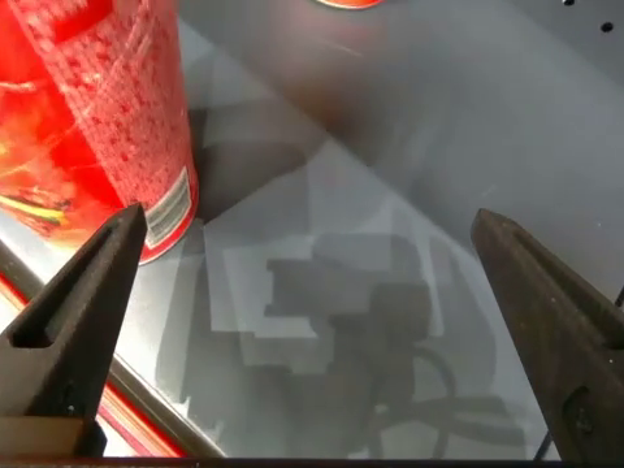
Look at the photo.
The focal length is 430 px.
> So how much further back is the spot at pixel (481, 118) than the spot at pixel (351, 216), then in centimetres? Roughly is fine.
3cm
> Find the distance between the spot at pixel (304, 442) and the camera. (Unit: centimetres) Roughly is fine.
16cm
> Please give distance of the spot at pixel (403, 57) from the spot at pixel (481, 118). (Unit: centimetres) Roughly is fine.
5cm
> The spot at pixel (319, 74) to the spot at pixel (304, 442), how far in centimetres? Roughly is fine.
17cm
